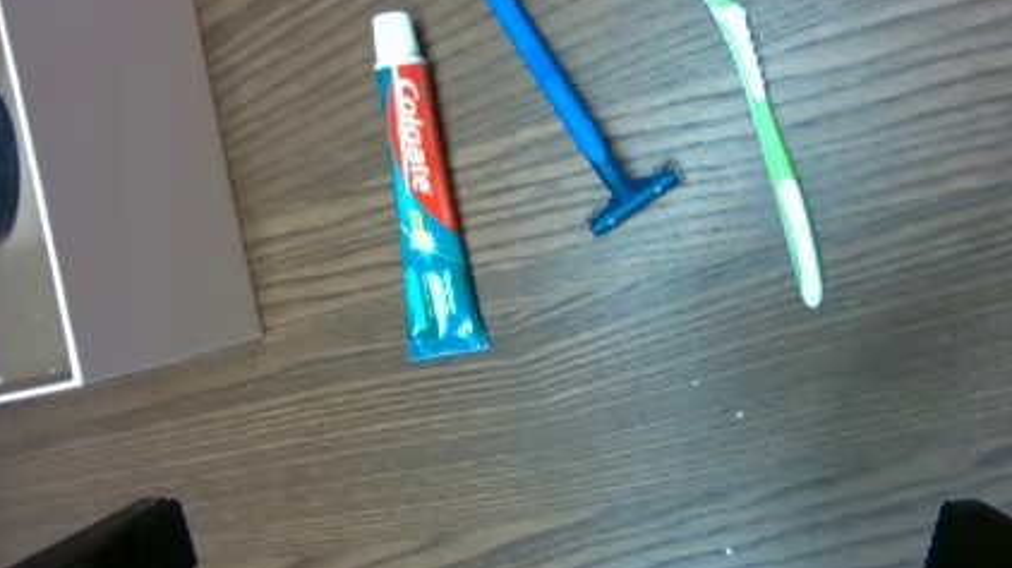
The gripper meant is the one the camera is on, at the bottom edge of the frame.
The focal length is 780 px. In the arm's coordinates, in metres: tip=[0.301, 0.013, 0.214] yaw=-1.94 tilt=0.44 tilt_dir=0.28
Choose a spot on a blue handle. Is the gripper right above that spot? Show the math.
Blue handle: pixel (509, 13)
Where the gripper would land: (706, 305)
Gap right in the image ≈ -0.080 m
Gap up in the image ≈ 0.117 m
Image right, in the arm's axes = (cos(yaw), sin(yaw)) = (cos(-1.94), sin(-1.94)) = (-0.361, -0.933)
Image up, in the arm's axes = (-sin(yaw), cos(yaw)) = (0.933, -0.361)
Move = gap right × image right + gap up × image up = -0.080 × (-0.361, -0.933) + 0.117 × (0.933, -0.361) = (0.138, 0.032) m
Target = tip + move = (0.301, 0.013) + (0.138, 0.032) = (0.439, 0.045) m
Length of the move = √(0.138² + 0.032²) = 0.142 m
Lined up (within 0.02 m)? 0.142 ≥ 0.02, so no
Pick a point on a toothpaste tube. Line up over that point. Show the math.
Toothpaste tube: pixel (440, 288)
Where the gripper would land: (706, 305)
Gap right in the image ≈ -0.110 m
Gap up in the image ≈ 0.005 m
Image right, in the arm's axes = (cos(yaw), sin(yaw)) = (cos(-1.94), sin(-1.94)) = (-0.361, -0.933)
Image up, in the arm's axes = (-sin(yaw), cos(yaw)) = (0.933, -0.361)
Move = gap right × image right + gap up × image up = -0.110 × (-0.361, -0.933) + 0.005 × (0.933, -0.361) = (0.044, 0.101) m
Target = tip + move = (0.301, 0.013) + (0.044, 0.101) = (0.345, 0.114) m
Length of the move = √(0.044² + 0.101²) = 0.110 m
Lined up before the move (within 0.02 m)? 0.110 ≥ 0.02, so no
